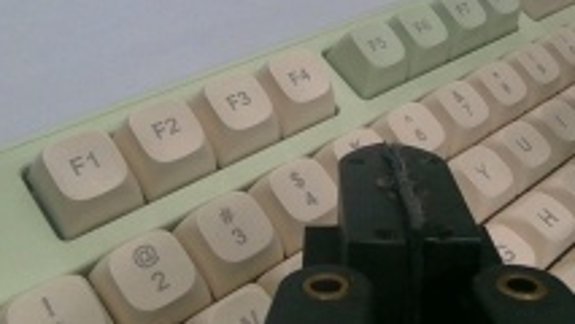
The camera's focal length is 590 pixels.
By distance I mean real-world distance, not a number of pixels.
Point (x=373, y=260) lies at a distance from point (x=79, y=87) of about 14.0 cm.
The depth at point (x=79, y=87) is 18.7 cm.
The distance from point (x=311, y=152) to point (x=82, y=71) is 8.8 cm.
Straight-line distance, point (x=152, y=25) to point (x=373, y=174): 14.5 cm.
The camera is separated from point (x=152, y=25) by 21.1 cm.
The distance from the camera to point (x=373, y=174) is 8.8 cm.
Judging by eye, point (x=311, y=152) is 14.7 cm from the camera.
